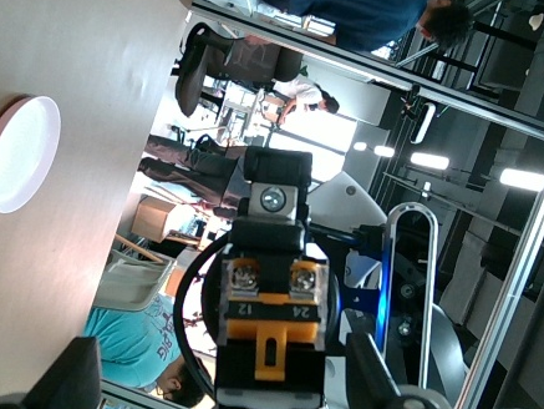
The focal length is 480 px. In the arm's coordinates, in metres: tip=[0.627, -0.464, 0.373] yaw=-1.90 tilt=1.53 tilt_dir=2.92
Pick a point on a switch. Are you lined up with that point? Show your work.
Switch: pixel (274, 336)
Going straight down, the gripper lands at: (210, 343)
Gap right in the picture: about 0.017 m
Gap up in the picture: about 0.027 m
Picture right, in the arm's axes = (cos(yaw), sin(yaw)) = (cos(-1.90), sin(-1.90)) = (-0.323, -0.946)
Picture up, in the arm's axes = (-sin(yaw), cos(yaw)) = (0.946, -0.323)
Move = gap right * picture right + gap up * picture up = 0.017 * (-0.323, -0.946) + 0.027 * (0.946, -0.323) = (0.020, -0.025) m
Target = tip + move = (0.627, -0.464) + (0.020, -0.025) = (0.647, -0.489) m
Distance to move = sqrt(0.020^2 + (-0.025)^2) = 0.032 m
Lined up (within 0.02 m)? 0.032 >= 0.02, so no
